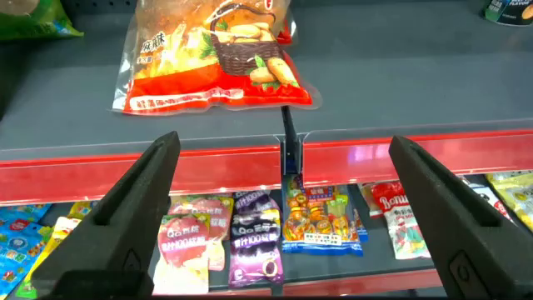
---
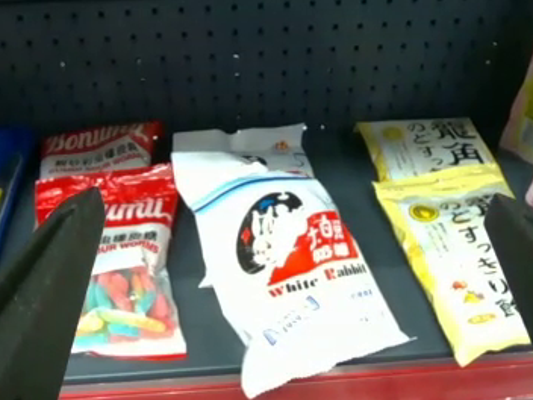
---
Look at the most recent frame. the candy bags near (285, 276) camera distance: 36.7 centimetres.
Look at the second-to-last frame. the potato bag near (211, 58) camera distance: 23.5 centimetres.
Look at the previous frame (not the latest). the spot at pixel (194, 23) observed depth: 23.4 centimetres.
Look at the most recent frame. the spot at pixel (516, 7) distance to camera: 47.9 centimetres.
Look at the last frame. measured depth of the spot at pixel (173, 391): 35.1 centimetres.
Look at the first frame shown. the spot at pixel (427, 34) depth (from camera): 35.5 centimetres.
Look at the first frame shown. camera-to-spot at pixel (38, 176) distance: 22.3 centimetres.
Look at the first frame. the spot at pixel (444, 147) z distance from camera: 23.4 centimetres.
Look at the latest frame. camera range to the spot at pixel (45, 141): 51.1 centimetres.
